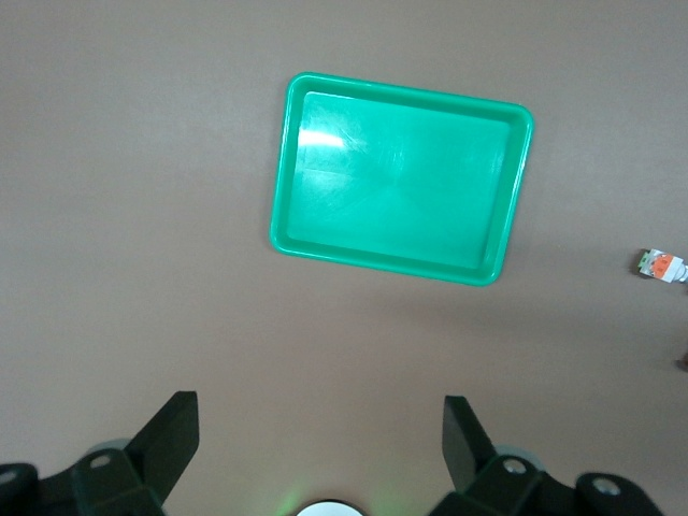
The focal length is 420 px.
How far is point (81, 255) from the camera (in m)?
0.652
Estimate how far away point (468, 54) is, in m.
0.566
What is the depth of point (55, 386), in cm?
70.1
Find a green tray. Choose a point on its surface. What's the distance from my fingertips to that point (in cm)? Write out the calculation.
Where the fingertips would meet: pixel (321, 420), depth ≈ 16.4 cm
Green tray: pixel (400, 177), depth ≈ 60.4 cm
Ahead = object depth - fingertip depth = 60.4 - 16.4 = 44.0 cm
Right of the fingertips ≈ 8.7 cm
Down from the fingertips ≈ -18.5 cm
Distance = √(ahead² + right² + down²) = √(44.0² + 8.7² + (-18.5)²) = 48.5 cm
